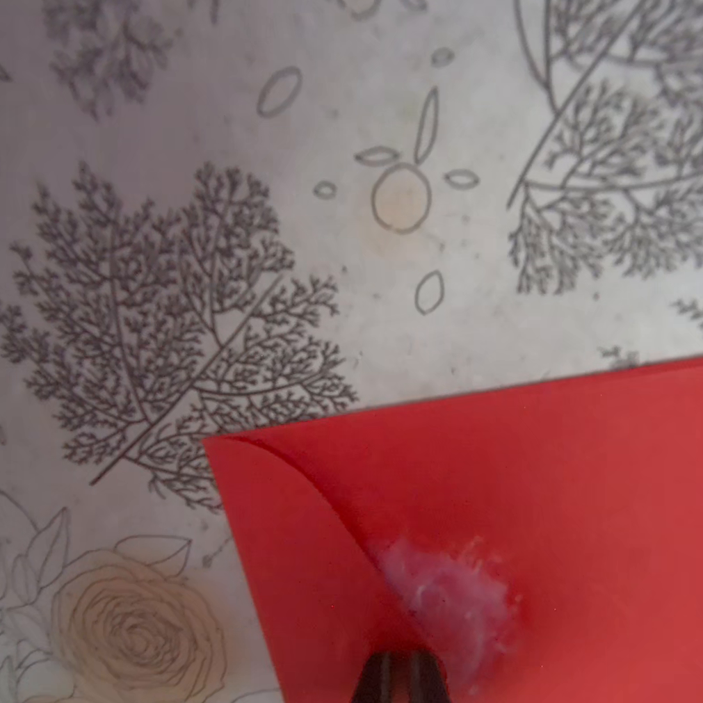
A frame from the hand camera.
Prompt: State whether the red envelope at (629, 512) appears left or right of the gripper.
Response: My answer: right.

